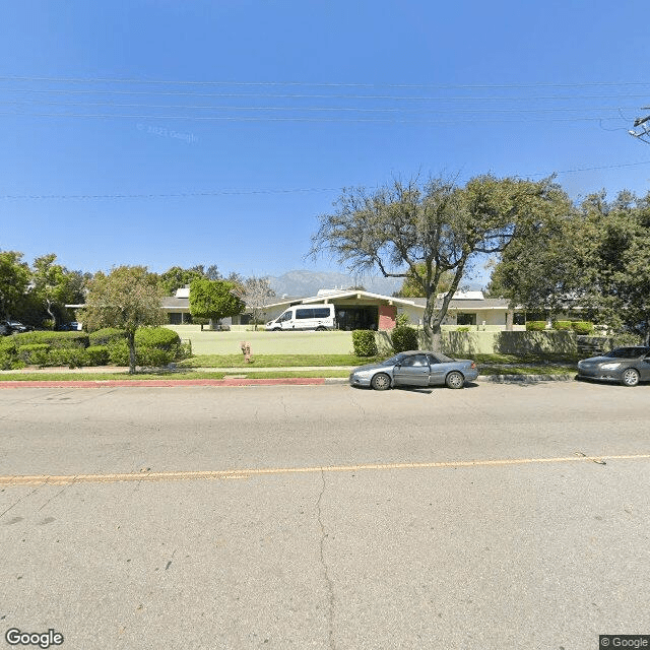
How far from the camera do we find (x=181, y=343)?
824 inches

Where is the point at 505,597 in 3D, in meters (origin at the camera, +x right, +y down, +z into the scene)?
(1.34, 2.03, 2.88)

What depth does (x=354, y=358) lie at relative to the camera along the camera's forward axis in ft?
64.4

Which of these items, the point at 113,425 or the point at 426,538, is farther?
the point at 113,425

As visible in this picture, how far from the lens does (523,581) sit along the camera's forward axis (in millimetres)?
3066

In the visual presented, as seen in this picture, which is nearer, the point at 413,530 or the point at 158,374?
the point at 413,530

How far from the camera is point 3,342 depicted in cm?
1798

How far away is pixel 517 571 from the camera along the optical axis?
3.19m

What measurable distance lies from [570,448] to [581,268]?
44.2 feet

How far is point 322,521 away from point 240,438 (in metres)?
3.30

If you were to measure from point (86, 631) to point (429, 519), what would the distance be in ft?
9.96

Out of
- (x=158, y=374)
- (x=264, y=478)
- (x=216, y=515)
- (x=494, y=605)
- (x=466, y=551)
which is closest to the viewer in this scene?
(x=494, y=605)

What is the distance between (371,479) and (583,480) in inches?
108

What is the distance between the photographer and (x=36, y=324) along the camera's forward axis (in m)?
46.5

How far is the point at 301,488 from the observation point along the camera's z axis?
481 cm

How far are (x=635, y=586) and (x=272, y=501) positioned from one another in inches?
131

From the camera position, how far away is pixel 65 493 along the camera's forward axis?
15.3ft

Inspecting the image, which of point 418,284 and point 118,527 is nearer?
point 118,527

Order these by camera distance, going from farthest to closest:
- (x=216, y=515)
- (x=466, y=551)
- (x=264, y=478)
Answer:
(x=264, y=478) > (x=216, y=515) > (x=466, y=551)

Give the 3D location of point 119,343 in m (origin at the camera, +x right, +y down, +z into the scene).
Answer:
(-9.46, 0.86, 17.80)

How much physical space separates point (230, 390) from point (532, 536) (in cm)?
1013

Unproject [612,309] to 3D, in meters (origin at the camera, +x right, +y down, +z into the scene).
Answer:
(11.58, -0.63, 15.56)

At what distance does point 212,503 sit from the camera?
439 centimetres
